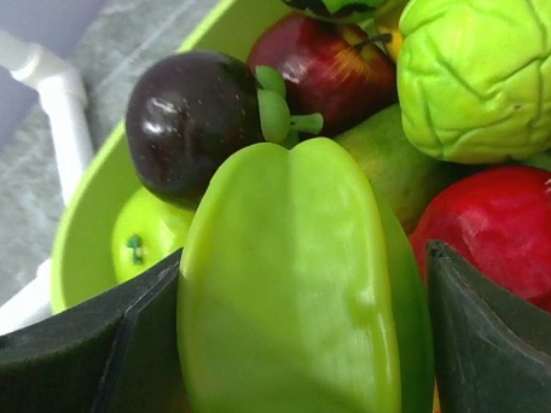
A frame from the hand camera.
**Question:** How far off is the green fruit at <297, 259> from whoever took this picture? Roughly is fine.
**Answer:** The green fruit at <297, 259> sits about 4 inches away.

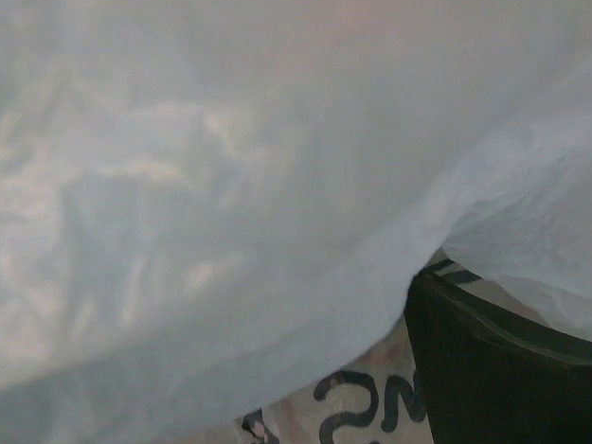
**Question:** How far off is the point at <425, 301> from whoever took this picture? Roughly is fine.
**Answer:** The point at <425, 301> sits about 5 inches away.

